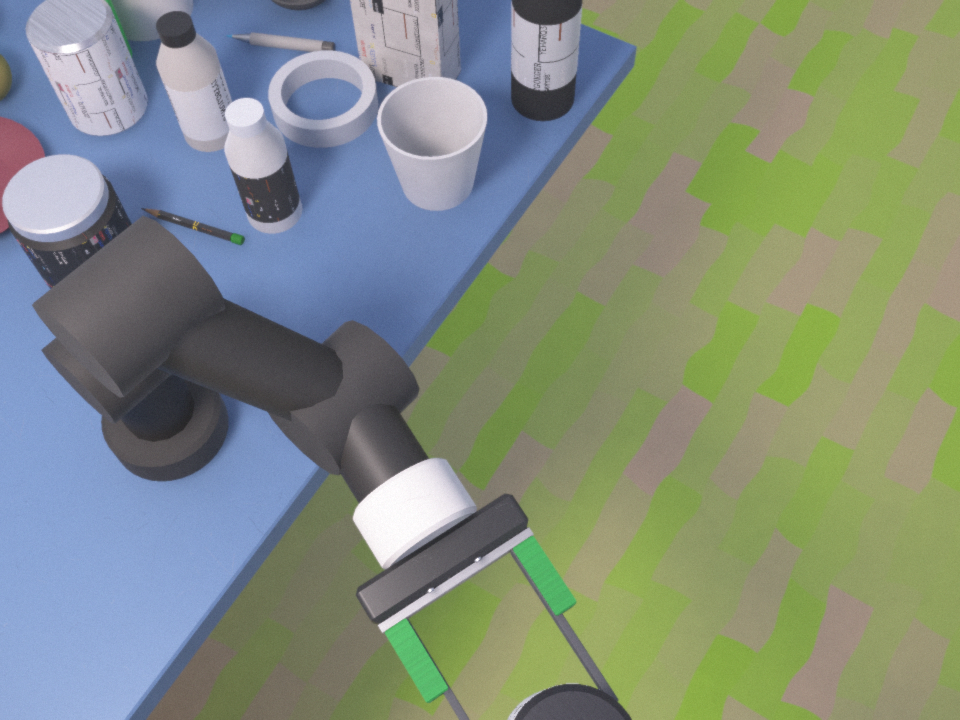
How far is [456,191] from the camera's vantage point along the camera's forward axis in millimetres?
896

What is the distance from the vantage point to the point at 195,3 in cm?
105.6

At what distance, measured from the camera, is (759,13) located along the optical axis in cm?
201.3

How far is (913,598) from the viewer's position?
1.439 m

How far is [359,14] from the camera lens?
930 mm

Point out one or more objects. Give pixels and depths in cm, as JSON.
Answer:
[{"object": "bottle", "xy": [193, 82], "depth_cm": 88.4}]

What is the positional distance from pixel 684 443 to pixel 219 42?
0.893 metres

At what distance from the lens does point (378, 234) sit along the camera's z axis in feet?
2.976

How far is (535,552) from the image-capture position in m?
0.634

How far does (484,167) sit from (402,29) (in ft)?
0.462

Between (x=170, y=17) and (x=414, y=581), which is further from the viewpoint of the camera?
(x=170, y=17)

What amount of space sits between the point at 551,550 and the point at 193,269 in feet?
3.323

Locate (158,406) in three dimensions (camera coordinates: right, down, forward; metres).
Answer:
(-0.228, 0.033, 0.736)

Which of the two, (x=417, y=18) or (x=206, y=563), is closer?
(x=206, y=563)

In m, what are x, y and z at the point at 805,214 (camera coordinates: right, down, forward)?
(0.554, -0.248, 1.770)

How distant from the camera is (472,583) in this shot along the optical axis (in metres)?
1.462

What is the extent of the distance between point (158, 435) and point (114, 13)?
44.6 cm
